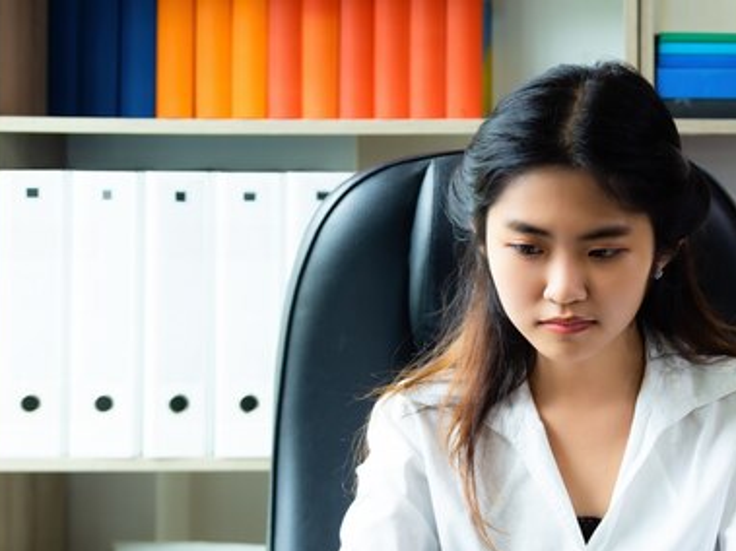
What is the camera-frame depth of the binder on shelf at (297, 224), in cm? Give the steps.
Opposite edges: (351, 172), (285, 280)
Actual span across the view ~ 17.7 cm
Span in the image = sqrt((351 - 285)**2 + (280 - 172)**2) = 127 px
Focal length ~ 1560 px
Distance = focal length * actual span / span in the image = 1560 * 17.7 / 127 = 217.4 cm
